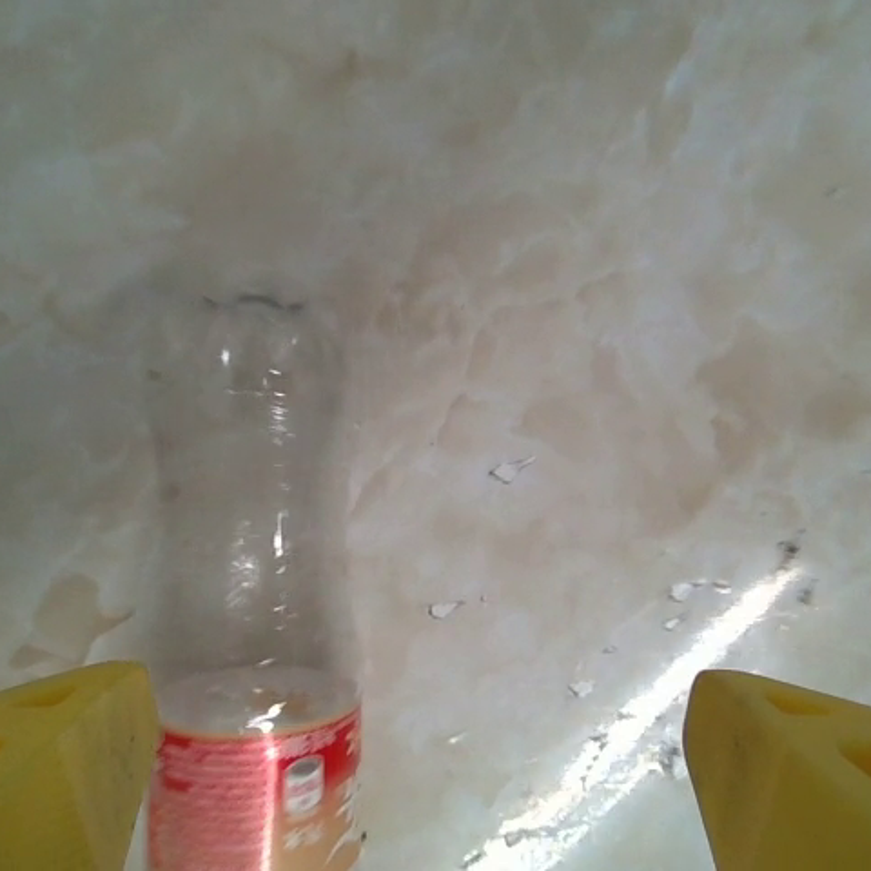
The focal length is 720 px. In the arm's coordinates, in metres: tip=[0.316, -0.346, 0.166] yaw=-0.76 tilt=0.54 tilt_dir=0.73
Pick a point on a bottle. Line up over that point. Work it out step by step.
Bottle: at (274, 449)
Where the gripper would land: (399, 577)
Offset right in the picture ≈ -0.043 m
Offset up in the picture ≈ 0.044 m
Picture right, in the arm's axes = (cos(yaw), sin(yaw)) = (cos(-0.76), sin(-0.76)) = (0.725, -0.689)
Picture up, in the arm's axes = (-sin(yaw), cos(yaw)) = (0.689, 0.725)
Move = offset right × picture right + offset up × picture up = -0.043 × (0.725, -0.689) + 0.044 × (0.689, 0.725) = (-0.001, 0.062) m
Target = tip + move = (0.316, -0.346) + (-0.001, 0.062) = (0.315, -0.284) m
Distance to move = √((-0.001)² + 0.062²) = 0.062 m
Lined up before moving (within 0.02 m)? 0.062 ≥ 0.02, so no
